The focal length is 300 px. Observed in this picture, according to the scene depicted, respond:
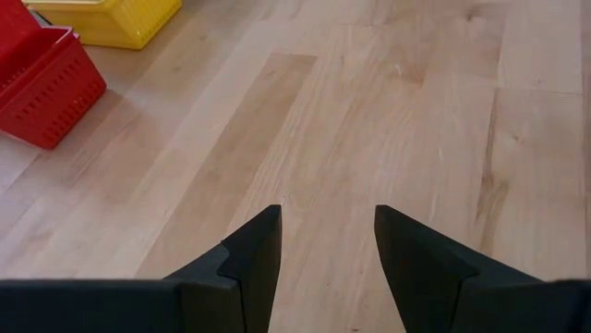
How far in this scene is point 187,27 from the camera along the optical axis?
0.355m

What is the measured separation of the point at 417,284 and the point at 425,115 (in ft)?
0.530

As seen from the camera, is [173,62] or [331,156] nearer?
[331,156]

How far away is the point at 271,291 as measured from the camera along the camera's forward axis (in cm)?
9.1

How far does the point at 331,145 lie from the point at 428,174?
6.7 centimetres

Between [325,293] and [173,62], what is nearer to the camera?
[325,293]

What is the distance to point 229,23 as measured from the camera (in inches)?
13.31

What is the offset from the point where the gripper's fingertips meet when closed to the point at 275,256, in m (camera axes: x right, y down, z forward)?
(-0.017, 0.009, -0.013)

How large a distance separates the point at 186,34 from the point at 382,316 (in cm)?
34.9

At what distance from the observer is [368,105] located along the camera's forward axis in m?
0.224

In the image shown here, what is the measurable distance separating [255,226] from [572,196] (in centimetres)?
17.3

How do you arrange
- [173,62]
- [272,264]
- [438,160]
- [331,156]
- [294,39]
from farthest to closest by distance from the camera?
[173,62], [294,39], [331,156], [438,160], [272,264]

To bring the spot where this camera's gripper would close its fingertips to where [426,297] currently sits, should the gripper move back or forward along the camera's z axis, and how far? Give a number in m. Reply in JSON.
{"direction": "back", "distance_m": 0.041}

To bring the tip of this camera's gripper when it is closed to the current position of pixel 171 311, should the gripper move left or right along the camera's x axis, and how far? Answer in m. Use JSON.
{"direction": "left", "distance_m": 0.026}

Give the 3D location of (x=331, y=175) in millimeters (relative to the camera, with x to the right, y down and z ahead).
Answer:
(22, 4, 200)

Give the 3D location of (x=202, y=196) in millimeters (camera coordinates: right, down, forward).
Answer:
(-68, 20, 215)

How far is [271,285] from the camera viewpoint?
0.297ft

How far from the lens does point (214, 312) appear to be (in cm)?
5.0

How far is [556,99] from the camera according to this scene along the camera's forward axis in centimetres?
19.0

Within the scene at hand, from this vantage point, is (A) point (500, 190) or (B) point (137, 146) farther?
(B) point (137, 146)

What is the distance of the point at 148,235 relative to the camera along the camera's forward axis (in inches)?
8.19

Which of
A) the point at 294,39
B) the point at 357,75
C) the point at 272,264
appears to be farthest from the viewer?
the point at 294,39

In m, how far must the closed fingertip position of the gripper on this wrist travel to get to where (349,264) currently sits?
0.068

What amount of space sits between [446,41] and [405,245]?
8.91 inches

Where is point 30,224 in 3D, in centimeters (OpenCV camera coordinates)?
(-21.7, 4.5, 24.1)

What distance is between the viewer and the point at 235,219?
0.198 meters

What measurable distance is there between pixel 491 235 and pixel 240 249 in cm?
14.4
